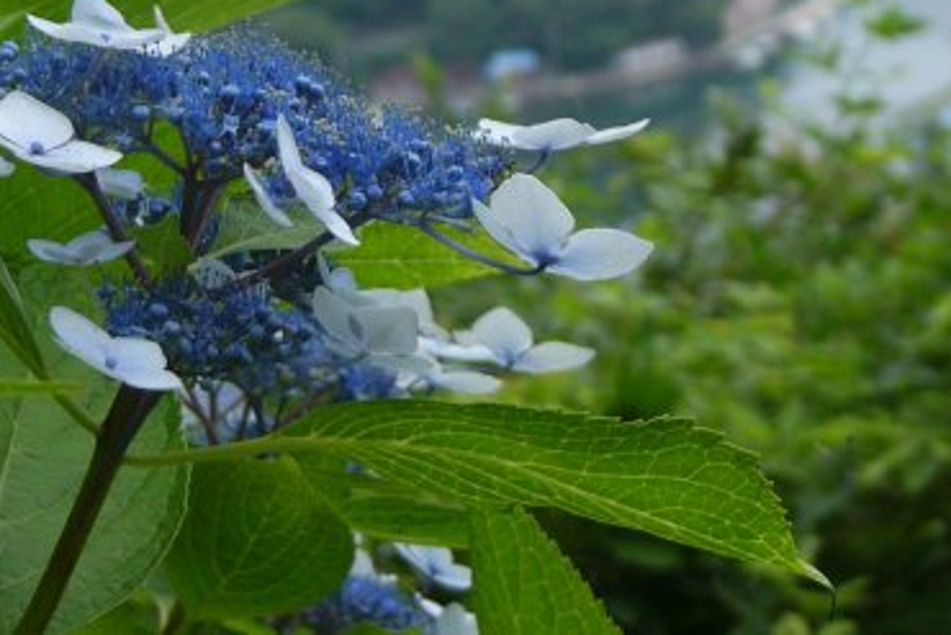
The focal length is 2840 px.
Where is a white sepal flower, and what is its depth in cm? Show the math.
Pixel: (556, 232)
Endpoints: (474, 201), (633, 268)
Apparent span = √((633 − 474)² + (268 − 201)²) = 173 px
Physical span ≈ 3.1 cm
Distance from the camera = focal length × physical span ÷ apparent span = 2840 × 3.1 ÷ 173 = 50.9 cm
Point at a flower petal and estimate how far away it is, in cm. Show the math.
Pixel: (600, 255)
Endpoints: (553, 263), (651, 245)
Apparent span = √((651 − 553)² + (263 − 245)²) = 100 px
Physical span ≈ 1.8 cm
Distance from the camera = focal length × physical span ÷ apparent span = 2840 × 1.8 ÷ 100 = 51.1 cm
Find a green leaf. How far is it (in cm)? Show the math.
Pixel: (566, 469)
Endpoints: (268, 438), (782, 515)
Apparent span = √((782 − 268)² + (515 − 438)²) = 520 px
Physical span ≈ 8.7 cm
Distance from the camera = focal length × physical span ÷ apparent span = 2840 × 8.7 ÷ 520 = 47.5 cm
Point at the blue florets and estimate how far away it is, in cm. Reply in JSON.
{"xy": [245, 116], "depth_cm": 49.4}
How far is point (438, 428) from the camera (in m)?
0.483
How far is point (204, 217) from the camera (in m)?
0.510
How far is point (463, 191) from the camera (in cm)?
49.9
